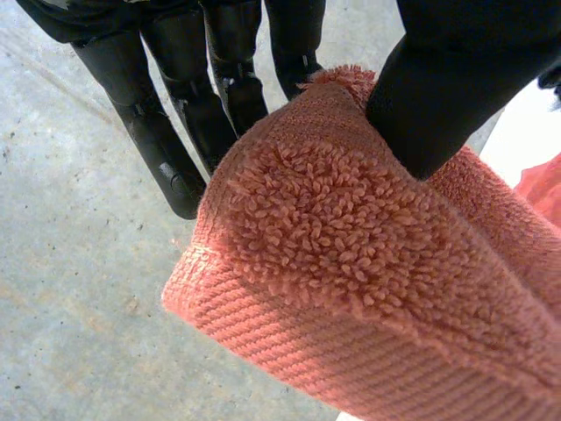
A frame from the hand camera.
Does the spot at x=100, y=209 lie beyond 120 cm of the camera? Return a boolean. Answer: false
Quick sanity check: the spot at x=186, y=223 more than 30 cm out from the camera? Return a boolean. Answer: true
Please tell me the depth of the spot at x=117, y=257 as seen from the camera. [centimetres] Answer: Roughly 61.7 cm from the viewpoint.
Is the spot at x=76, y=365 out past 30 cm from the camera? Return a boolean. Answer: true
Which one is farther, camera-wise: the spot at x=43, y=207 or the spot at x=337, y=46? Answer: My answer is the spot at x=337, y=46.
